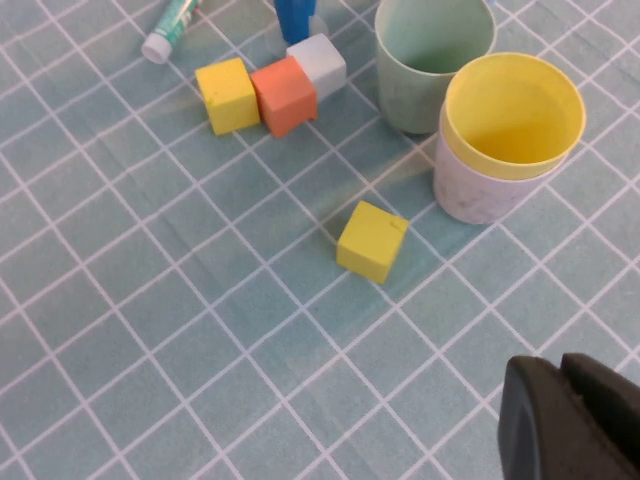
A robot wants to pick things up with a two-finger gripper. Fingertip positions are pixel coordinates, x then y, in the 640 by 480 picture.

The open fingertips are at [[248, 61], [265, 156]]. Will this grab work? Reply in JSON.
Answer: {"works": true}

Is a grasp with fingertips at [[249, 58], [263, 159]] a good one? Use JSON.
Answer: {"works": true}

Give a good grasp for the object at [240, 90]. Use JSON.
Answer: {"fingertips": [[249, 68], [270, 147]]}

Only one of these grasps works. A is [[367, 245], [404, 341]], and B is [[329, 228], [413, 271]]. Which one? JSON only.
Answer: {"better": "B", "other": "finger_hits_object"}

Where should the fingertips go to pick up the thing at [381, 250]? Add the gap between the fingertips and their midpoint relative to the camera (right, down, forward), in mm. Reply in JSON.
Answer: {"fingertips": [[332, 231], [410, 267]], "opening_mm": 58, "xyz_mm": [33, 2, 405]}

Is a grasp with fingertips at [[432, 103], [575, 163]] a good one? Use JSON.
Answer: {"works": true}

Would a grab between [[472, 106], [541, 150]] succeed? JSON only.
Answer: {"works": false, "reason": "too_narrow"}

